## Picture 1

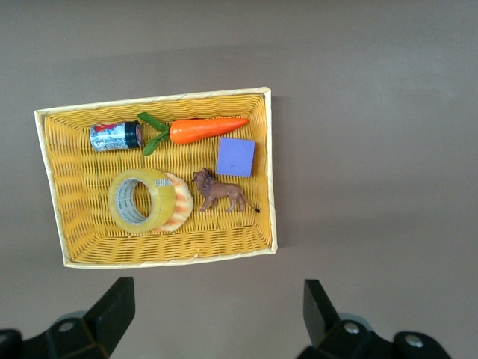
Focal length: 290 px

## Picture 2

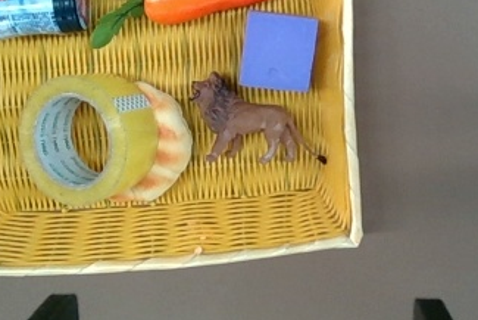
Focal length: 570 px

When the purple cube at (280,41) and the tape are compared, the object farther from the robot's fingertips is the tape.
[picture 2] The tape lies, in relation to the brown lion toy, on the left side of it in the image.
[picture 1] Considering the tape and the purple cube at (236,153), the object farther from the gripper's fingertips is the tape.
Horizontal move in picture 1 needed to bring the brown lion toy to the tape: left.
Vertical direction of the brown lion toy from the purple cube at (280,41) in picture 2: down
